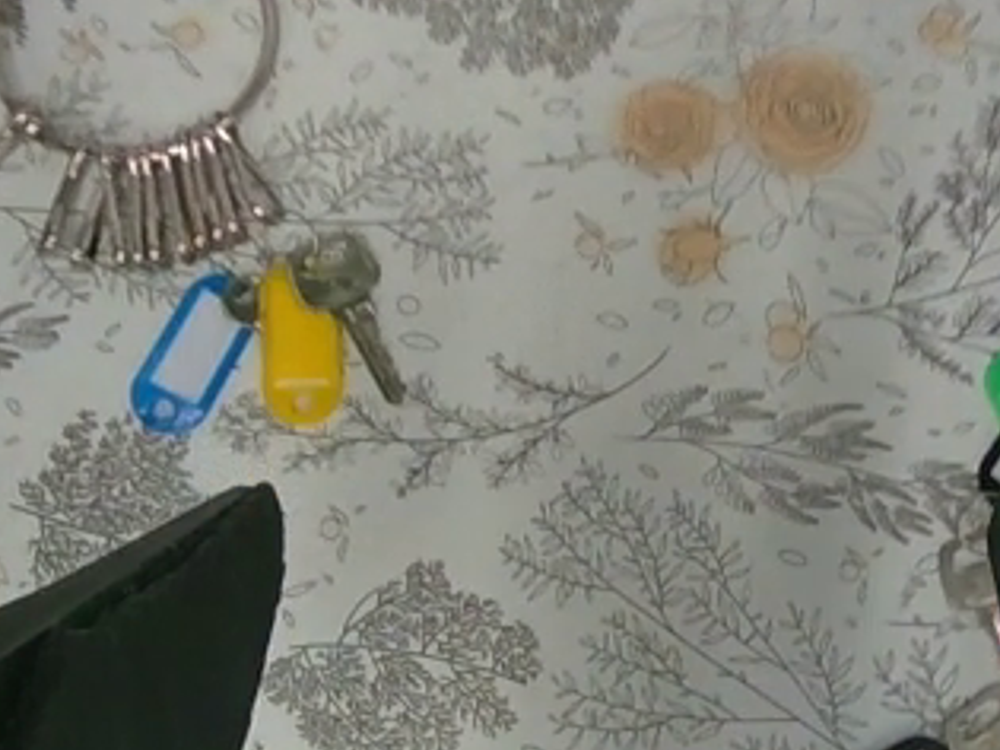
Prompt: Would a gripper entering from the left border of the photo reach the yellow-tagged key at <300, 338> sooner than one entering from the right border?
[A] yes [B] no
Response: [A]

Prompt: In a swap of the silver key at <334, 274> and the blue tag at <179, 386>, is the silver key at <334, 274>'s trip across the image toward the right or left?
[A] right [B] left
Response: [B]

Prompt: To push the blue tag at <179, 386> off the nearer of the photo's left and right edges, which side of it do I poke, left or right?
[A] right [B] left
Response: [A]

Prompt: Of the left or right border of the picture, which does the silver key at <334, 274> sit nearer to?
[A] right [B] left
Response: [B]

